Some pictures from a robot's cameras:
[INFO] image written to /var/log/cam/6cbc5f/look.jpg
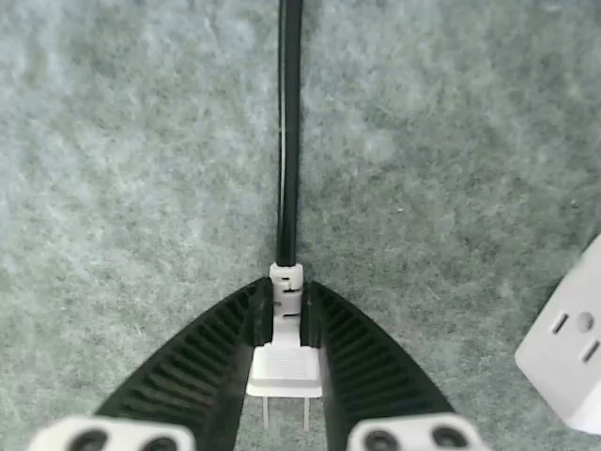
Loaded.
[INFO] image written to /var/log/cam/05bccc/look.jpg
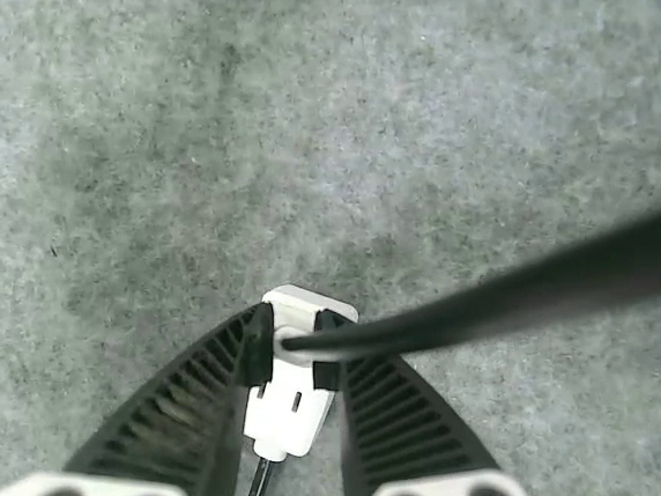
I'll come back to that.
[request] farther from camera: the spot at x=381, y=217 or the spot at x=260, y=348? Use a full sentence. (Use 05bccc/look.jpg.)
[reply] Comparing how far the spot at x=381, y=217 and the spot at x=260, y=348 are from the camera, the farther is the spot at x=381, y=217.
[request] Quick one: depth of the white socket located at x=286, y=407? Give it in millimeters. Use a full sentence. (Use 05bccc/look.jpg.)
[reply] Along the camera's viewing axis, the white socket located at x=286, y=407 is 165 mm out.
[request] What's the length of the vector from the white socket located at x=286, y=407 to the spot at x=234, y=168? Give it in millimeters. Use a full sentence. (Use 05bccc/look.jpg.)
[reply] The actual distance between the white socket located at x=286, y=407 and the spot at x=234, y=168 is close to 84 mm.
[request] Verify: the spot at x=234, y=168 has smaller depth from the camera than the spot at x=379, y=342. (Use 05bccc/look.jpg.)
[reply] no
